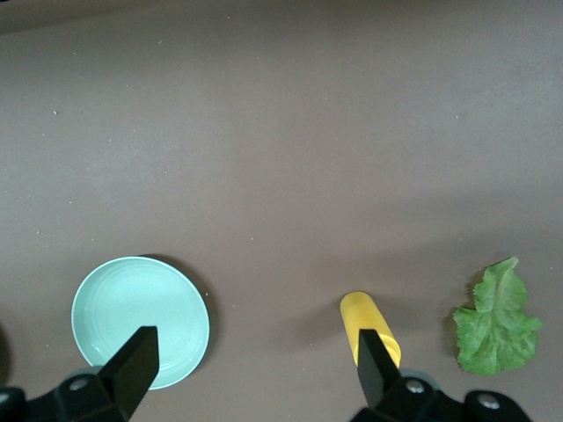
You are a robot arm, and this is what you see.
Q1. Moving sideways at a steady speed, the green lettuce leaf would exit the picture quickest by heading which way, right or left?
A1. right

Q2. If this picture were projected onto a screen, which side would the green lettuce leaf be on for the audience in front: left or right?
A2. right

